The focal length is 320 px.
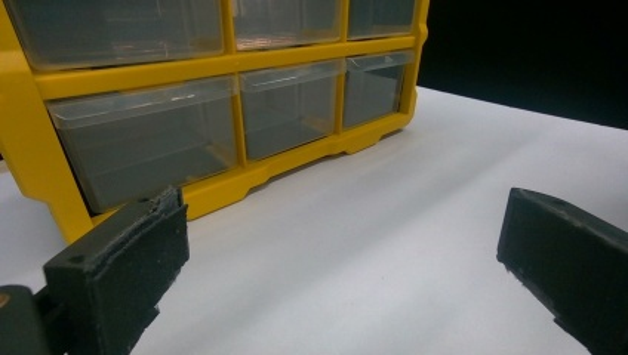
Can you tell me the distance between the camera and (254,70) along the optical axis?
0.254 m

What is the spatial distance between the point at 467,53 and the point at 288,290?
2.104 ft

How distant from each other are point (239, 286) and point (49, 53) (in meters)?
0.171

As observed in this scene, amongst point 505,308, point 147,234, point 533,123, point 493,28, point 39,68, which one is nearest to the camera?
point 147,234

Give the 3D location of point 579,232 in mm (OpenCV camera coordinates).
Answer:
(52, 11, 62)

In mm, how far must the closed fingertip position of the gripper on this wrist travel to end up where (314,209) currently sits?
169

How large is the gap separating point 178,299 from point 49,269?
16.0cm

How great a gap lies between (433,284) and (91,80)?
0.245 metres

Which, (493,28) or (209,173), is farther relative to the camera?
(493,28)

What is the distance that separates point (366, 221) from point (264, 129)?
0.122 meters

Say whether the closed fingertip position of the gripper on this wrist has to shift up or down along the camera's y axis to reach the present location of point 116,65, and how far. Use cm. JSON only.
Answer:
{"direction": "up", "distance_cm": 7.6}

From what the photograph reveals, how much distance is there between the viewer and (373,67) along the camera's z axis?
0.342 metres

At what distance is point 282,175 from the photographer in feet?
1.081

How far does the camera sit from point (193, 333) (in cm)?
17.8

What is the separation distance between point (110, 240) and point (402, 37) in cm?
37.5

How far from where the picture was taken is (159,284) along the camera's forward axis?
74mm

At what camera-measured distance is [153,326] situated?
181mm

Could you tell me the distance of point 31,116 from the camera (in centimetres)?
16.9

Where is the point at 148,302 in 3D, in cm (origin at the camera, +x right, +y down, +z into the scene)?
(-3.6, 2.7, 6.9)

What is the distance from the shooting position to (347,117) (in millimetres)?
361

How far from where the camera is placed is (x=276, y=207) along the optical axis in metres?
0.281

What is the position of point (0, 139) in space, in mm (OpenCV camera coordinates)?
(-161, -20, 164)

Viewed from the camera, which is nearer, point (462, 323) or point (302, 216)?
point (462, 323)

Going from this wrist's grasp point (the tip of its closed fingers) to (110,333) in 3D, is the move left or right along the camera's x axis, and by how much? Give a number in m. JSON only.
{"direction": "left", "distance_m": 0.046}

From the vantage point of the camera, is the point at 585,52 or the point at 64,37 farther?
the point at 585,52

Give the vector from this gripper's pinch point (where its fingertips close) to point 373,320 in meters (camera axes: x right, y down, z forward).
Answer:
(0.026, 0.076, 0.074)

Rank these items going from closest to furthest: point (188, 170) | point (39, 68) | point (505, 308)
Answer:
point (39, 68)
point (505, 308)
point (188, 170)
